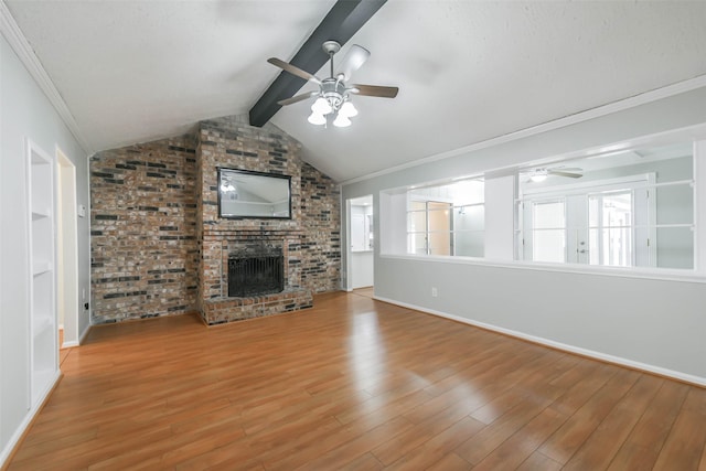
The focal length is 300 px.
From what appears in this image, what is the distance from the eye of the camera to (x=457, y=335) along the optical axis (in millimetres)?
3545

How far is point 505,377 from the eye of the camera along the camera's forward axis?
2506mm

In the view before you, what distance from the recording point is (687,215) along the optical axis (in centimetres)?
402

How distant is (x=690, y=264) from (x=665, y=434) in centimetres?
359

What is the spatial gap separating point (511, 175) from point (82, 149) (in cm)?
537

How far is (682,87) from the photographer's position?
235cm

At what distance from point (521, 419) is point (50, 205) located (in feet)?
12.7

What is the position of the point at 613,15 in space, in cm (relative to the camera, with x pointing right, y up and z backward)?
(176, 148, -201)

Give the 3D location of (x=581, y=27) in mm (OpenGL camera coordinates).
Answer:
(1637, 1491, -2131)

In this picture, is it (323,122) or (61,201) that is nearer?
(323,122)

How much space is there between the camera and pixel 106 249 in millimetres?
4230

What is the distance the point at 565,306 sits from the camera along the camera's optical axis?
3.10 metres

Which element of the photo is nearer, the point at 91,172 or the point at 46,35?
the point at 46,35

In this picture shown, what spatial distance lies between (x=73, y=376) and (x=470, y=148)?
477cm

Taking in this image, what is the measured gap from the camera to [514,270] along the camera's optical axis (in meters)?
3.54

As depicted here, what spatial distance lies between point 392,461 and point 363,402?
584mm

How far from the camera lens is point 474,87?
2932 millimetres

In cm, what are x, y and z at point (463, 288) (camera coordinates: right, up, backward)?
(151, -72, -406)

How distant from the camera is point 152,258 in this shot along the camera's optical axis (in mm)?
4531

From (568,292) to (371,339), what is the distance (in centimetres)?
214

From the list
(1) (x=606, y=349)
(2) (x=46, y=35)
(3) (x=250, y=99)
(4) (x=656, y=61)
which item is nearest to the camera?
(2) (x=46, y=35)

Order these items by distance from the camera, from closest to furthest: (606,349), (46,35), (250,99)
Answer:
(46,35)
(606,349)
(250,99)

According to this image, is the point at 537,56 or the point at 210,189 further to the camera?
the point at 210,189
